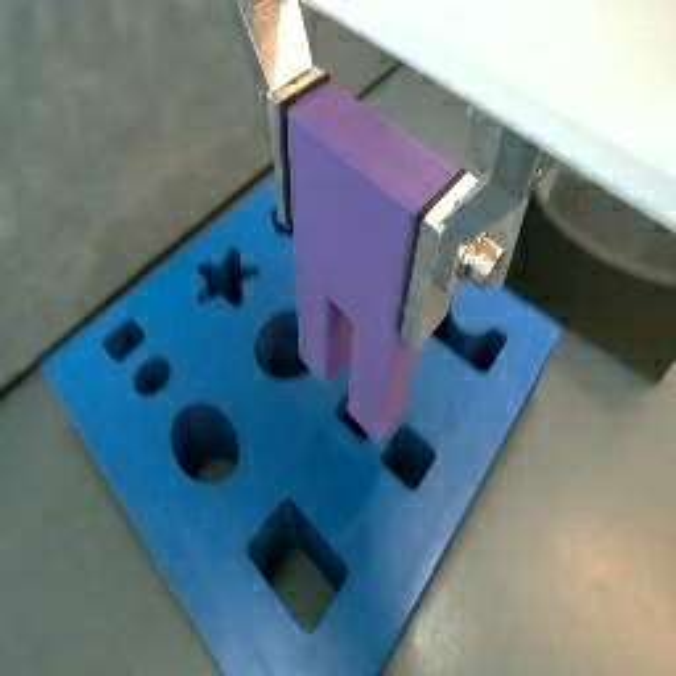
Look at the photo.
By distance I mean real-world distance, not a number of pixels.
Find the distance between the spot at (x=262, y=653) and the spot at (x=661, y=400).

11.5 inches

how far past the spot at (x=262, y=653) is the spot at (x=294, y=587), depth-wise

2.3 inches

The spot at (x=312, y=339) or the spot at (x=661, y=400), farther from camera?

The spot at (x=661, y=400)

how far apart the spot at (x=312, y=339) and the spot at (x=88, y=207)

10.0 inches

